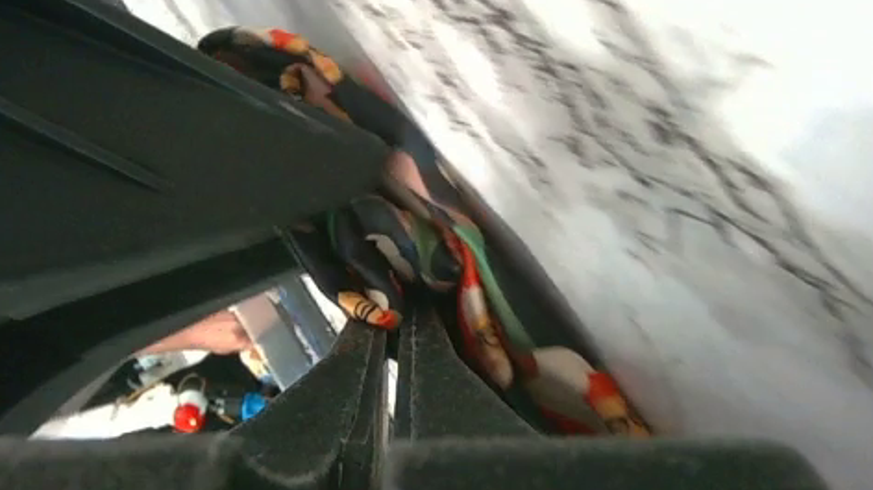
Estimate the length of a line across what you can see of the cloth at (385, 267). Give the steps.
Actual size ≈ 2.9 cm
Edge pixels: (339, 304), (464, 206)
Size in the image = √((464 − 339)² + (304 − 206)²) = 159 px
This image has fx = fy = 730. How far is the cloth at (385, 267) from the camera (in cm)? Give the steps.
Depth = focal length × actual size ÷ size in the image = 730 × 2.9 ÷ 159 = 13.3 cm
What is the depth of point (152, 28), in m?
0.127
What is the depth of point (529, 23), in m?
0.088
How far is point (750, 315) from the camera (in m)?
0.081
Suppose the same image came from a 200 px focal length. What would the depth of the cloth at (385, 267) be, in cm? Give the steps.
Depth = focal length × actual size ÷ size in the image = 200 × 2.9 ÷ 159 = 3.6 cm
